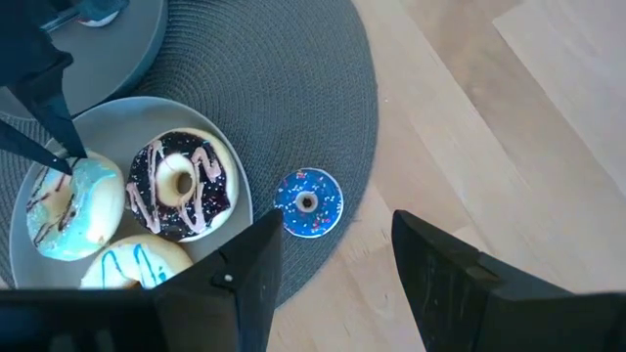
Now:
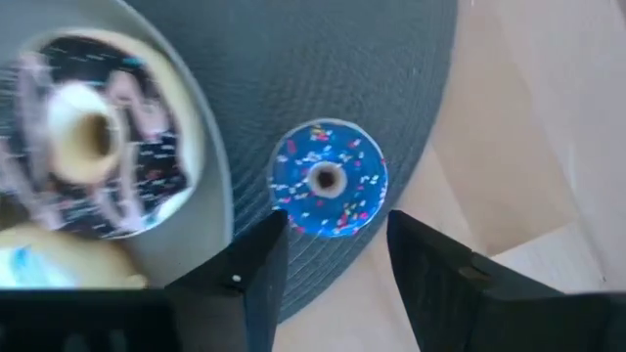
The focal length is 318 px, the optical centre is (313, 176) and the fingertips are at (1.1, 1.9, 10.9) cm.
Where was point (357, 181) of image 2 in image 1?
[322, 200]
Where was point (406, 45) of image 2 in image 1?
[351, 125]
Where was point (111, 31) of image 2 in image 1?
[194, 128]
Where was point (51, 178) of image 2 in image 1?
[157, 204]
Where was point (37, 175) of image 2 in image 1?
[150, 202]
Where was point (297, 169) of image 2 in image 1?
[289, 195]
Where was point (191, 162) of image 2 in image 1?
[231, 193]
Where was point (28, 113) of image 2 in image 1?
[150, 170]
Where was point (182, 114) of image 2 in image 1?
[227, 168]
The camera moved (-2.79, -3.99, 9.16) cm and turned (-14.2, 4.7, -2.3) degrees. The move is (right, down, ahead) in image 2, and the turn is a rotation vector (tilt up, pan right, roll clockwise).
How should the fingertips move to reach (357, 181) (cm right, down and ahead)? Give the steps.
In image 1: (322, 200)
Lens distortion: small
With the camera's turn undone = (322, 200) rotated by (14.2, -4.7, 2.3) degrees = (296, 120)
Shift in x = 296 - 357 = -61 px
Pixels from centre = 296 - 313 = -17 px
Depth = (focal length · move right - pixels from centre · move ahead) / shift = (318 · (-2.79) - (-17) · 9.16) / (-61) = (-887.22 - (-155.72)) / (-61) = -731.5 / (-61) = 12.0 cm
Right of the camera = (x - centre x) · depth / focal length = (357 - 313) · 12.0 / 318 = 1.7 cm
Down from the camera = (y - centre y) · depth / focal length = (181 - 176) · 12.0 / 318 = 0.2 cm
Offset = (right, down, depth) - fingertips = (1.7, 0.2, 12.0) - (1.1, 1.9, 10.9) = (0.6, -1.7, 1.1) cm
Between the fingers? no
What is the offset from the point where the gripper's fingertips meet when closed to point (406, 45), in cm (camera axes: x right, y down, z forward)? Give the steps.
In image 1: (351, 125)
Lens distortion: small
With the camera's turn undone = (351, 125) rotated by (14.2, -4.7, 2.3) degrees = (330, 41)
Shift in x = 330 - 406 = -76 px
Pixels from centre = 330 - 313 = 17 px
Depth = (focal length · move right - pixels from centre · move ahead) / shift = (318 · (-2.79) - 17 · 9.16) / (-76) = (-887.22 - 155.72) / (-76) = -1042.94 / (-76) = 13.7 cm
Right of the camera = (x - centre x) · depth / focal length = (406 - 313) · 13.7 / 318 = 4.0 cm
Down from the camera = (y - centre y) · depth / focal length = (45 - 176) · 13.7 / 318 = -5.6 cm
Offset = (right, down, depth) - fingertips = (4.0, -5.6, 13.7) - (1.1, 1.9, 10.9) = (2.9, -7.5, 2.8) cm
Between the fingers? no
